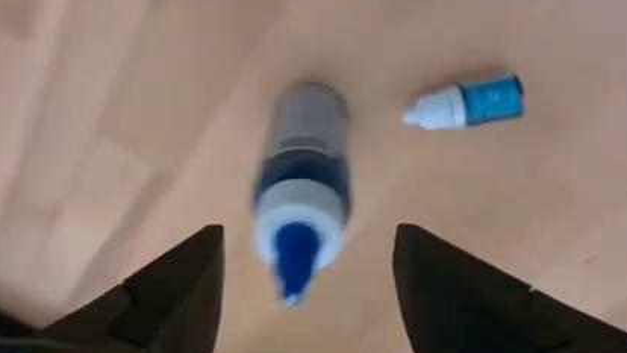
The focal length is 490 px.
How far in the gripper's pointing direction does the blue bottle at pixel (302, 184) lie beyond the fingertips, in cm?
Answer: 4.0 centimetres
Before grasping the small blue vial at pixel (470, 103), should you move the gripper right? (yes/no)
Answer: yes
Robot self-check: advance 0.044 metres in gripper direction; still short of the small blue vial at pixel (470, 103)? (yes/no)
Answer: yes
